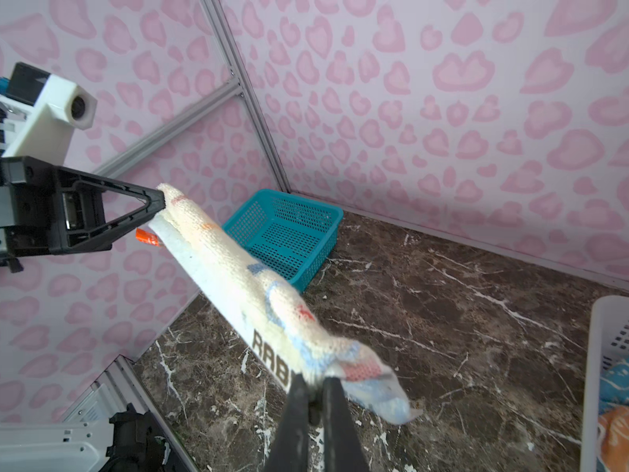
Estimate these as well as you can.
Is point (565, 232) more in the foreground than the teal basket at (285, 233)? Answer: Yes
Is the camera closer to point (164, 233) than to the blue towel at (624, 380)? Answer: Yes
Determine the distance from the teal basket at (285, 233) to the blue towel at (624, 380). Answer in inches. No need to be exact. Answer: 30in
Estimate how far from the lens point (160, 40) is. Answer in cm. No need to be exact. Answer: 63cm
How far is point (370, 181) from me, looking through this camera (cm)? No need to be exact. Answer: 78cm
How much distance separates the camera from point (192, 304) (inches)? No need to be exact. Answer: 31in
